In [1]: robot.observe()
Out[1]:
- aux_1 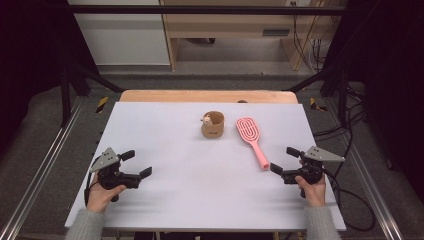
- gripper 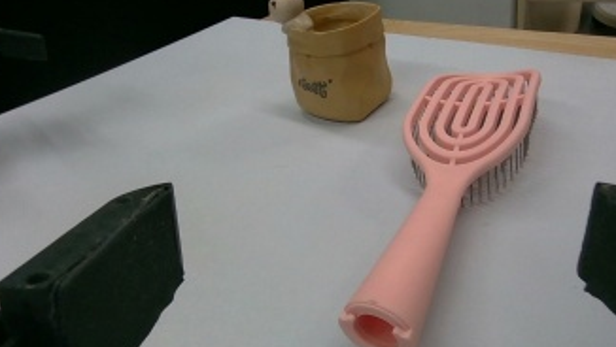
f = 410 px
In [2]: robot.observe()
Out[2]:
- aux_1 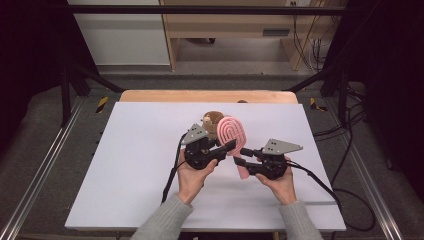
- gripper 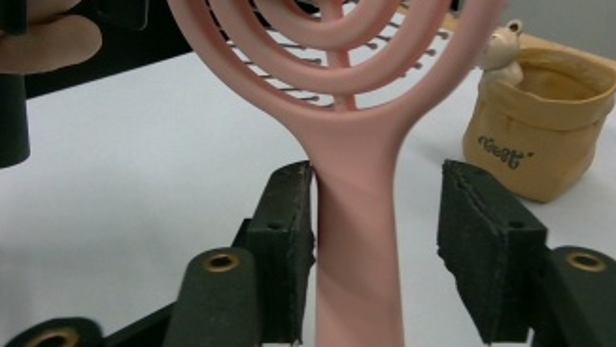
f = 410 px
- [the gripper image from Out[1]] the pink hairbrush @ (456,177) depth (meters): 0.209
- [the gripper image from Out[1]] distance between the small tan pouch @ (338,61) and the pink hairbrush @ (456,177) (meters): 0.136
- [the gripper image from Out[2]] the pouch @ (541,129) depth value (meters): 0.227
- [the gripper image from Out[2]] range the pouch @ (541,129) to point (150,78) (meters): 0.437
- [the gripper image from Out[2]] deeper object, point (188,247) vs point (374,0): point (188,247)
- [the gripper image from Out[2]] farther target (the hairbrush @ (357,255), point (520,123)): point (520,123)
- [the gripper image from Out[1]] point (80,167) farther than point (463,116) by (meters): 0.142
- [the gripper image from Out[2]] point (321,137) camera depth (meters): 0.079
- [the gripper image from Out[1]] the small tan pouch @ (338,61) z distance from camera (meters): 0.300
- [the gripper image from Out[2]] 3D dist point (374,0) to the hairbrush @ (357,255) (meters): 0.051
